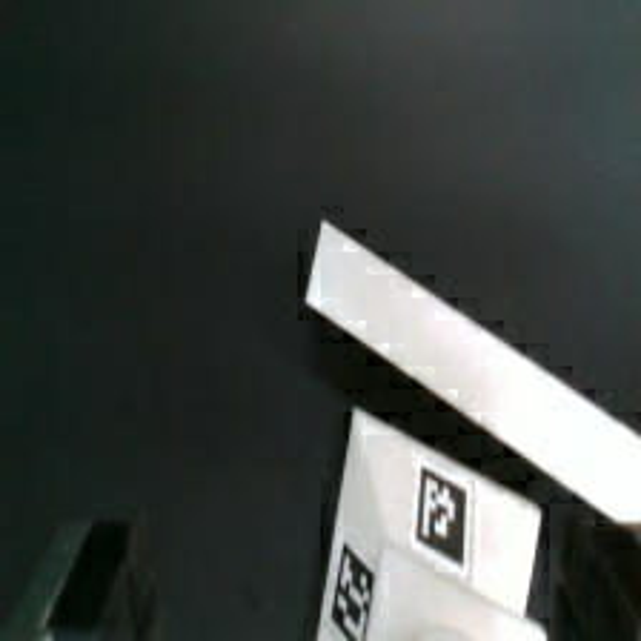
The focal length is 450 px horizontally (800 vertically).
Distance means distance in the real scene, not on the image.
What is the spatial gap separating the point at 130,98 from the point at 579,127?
212 mm

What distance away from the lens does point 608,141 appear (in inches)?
8.09

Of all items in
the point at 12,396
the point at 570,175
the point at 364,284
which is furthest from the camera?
the point at 12,396

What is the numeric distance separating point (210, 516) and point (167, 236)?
8.0cm

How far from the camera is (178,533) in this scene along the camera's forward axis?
0.221m

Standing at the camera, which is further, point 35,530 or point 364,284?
point 35,530

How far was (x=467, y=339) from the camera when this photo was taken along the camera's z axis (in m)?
0.180

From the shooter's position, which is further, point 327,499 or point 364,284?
point 327,499

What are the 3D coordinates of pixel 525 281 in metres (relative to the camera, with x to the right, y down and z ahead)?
(0.092, -0.009, 0.208)

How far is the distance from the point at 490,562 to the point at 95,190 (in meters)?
0.208

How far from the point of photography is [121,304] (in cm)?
22.3

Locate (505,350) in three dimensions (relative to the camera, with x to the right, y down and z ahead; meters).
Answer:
(0.071, 0.008, 0.179)

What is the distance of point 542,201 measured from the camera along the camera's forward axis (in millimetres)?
208

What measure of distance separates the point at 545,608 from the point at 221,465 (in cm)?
15.5

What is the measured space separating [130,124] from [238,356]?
0.275ft

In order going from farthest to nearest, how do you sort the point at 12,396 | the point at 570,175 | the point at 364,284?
the point at 12,396 > the point at 570,175 > the point at 364,284

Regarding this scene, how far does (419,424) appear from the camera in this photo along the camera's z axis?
211mm

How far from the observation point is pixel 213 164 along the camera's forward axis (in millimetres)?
220

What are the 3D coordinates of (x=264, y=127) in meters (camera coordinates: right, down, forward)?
(-0.029, -0.051, 0.218)

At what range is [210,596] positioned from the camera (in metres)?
0.219

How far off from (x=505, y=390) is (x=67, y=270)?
0.678 feet

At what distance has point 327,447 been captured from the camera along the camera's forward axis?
215 mm
